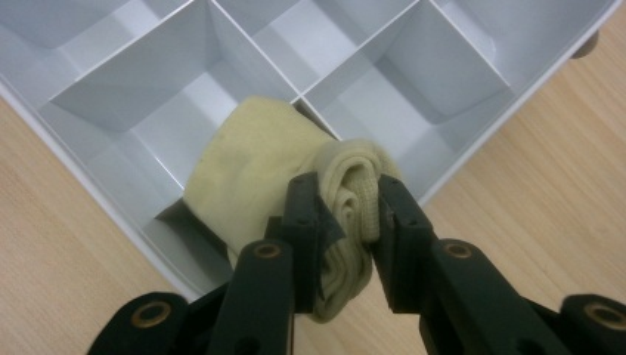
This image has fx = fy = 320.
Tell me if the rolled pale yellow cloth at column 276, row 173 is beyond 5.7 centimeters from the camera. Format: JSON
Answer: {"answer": true}
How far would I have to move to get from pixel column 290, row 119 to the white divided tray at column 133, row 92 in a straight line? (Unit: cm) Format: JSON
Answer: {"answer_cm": 8.6}
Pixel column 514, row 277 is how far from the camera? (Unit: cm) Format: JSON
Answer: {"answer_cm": 19.7}
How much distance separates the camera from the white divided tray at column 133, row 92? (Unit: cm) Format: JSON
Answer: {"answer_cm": 15.3}
